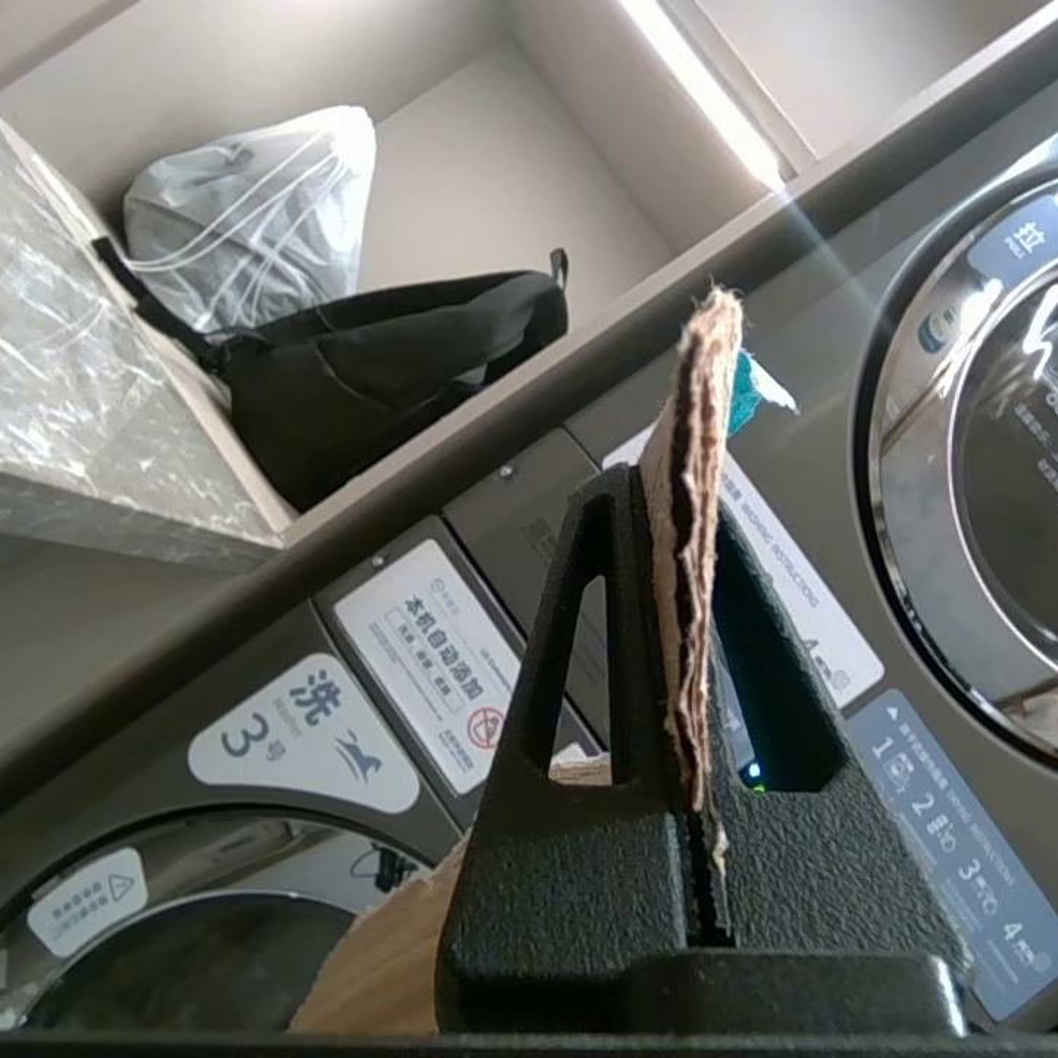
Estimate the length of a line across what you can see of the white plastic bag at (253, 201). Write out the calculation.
True span: about 19.9 cm
Endpoints: (235, 136), (286, 315)
Span in pixels = sqrt((286 - 235)^2 + (315 - 136)^2) = 186 px
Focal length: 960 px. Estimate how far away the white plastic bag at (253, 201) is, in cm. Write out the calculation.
Depth = focal length * true span / span in pixels = 960 * 19.9 / 186 = 102.7 cm
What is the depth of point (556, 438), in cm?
77.6
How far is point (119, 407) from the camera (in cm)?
63.9
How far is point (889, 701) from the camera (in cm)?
72.9
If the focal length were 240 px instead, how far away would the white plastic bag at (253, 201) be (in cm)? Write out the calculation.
Depth = focal length * true span / span in pixels = 240 * 19.9 / 186 = 25.7 cm
